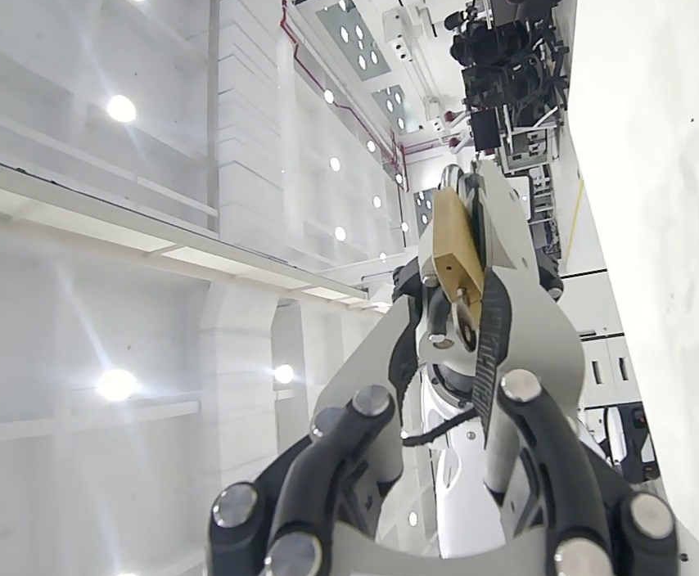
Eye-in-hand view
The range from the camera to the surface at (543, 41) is 3.72 metres.
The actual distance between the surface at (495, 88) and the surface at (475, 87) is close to 0.25 metres.
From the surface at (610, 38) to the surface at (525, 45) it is 4.50 metres.
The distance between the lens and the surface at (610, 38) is 0.31 metres.
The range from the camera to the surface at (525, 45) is 3.82 metres.
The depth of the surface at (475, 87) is 4.26 metres.
